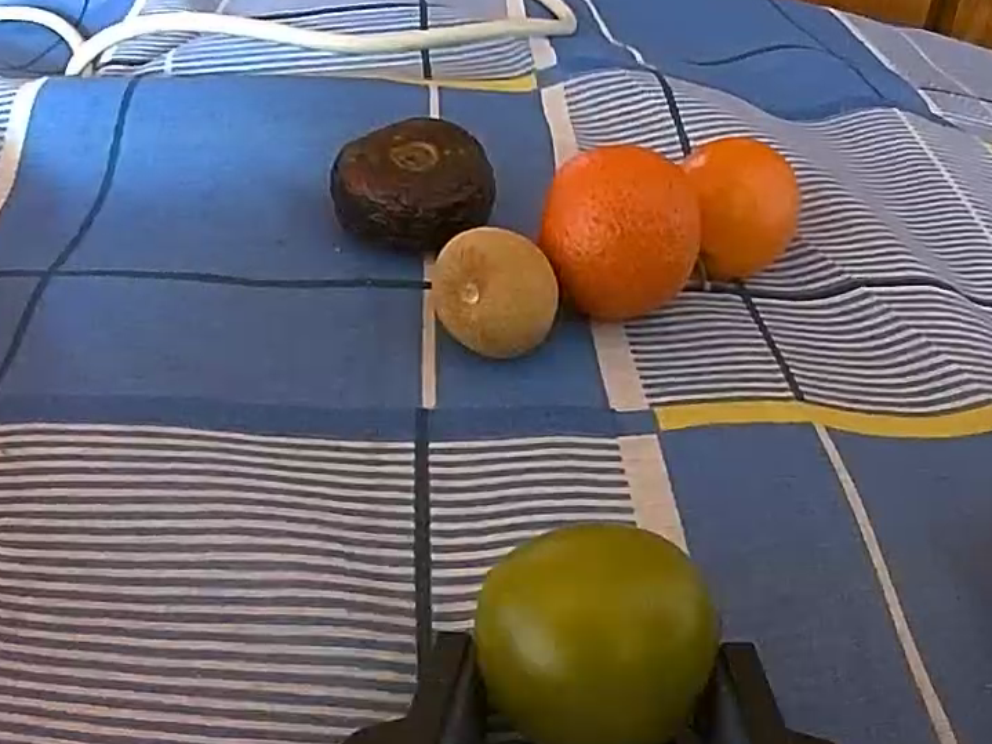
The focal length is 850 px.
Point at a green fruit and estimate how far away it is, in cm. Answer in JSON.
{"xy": [593, 623], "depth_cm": 10.1}
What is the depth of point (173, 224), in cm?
19.1
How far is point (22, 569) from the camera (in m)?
0.118
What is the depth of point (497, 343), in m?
0.168
